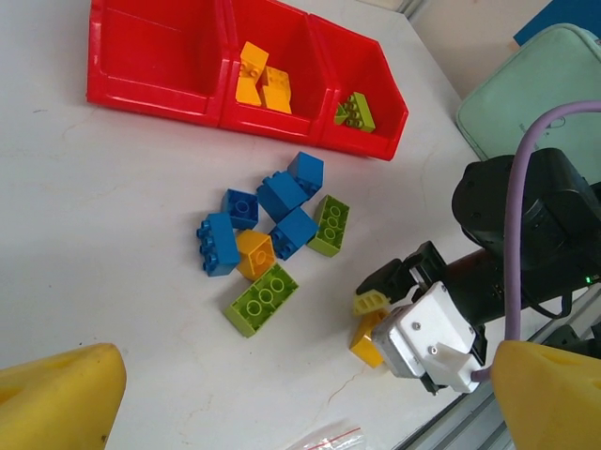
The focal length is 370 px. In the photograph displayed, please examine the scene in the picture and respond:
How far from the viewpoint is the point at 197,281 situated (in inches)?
12.64

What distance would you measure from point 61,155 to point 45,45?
131 mm

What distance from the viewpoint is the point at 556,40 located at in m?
0.55

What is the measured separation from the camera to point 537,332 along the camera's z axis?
1.759ft

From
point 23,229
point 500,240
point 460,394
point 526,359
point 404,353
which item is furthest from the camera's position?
point 460,394

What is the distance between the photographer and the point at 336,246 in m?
0.39

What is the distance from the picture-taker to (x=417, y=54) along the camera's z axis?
0.78 m

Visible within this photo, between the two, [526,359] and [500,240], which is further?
[500,240]

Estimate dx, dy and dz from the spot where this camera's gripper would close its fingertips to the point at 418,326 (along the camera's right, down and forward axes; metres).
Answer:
(0.081, 0.037, 0.167)

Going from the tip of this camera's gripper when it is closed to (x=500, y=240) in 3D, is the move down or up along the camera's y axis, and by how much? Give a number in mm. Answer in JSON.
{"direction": "up", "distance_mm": 25}

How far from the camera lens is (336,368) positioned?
1.137ft

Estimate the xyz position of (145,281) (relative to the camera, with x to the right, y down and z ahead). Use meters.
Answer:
(-0.127, 0.047, 0.300)

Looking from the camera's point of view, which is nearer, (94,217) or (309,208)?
(94,217)

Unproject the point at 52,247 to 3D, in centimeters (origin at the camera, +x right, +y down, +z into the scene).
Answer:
(-19.0, 1.7, 27.9)

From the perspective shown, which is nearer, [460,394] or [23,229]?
[23,229]

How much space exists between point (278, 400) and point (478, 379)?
0.16m

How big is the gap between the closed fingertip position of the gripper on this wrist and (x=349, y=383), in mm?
281

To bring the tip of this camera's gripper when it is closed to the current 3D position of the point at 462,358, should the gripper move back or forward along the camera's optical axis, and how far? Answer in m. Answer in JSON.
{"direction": "forward", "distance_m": 0.154}

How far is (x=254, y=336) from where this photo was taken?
12.69 inches

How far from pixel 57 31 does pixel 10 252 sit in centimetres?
24.5

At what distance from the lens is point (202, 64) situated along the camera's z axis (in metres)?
0.41

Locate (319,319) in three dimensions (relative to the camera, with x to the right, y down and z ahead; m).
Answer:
(0.018, 0.093, 0.363)

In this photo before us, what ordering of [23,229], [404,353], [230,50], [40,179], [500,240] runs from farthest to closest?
[230,50] → [40,179] → [23,229] → [404,353] → [500,240]

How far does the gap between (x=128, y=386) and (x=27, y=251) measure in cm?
12.4

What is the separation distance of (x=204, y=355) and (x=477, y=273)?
0.23 m

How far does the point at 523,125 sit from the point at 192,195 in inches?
22.26

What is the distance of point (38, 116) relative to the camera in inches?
12.63
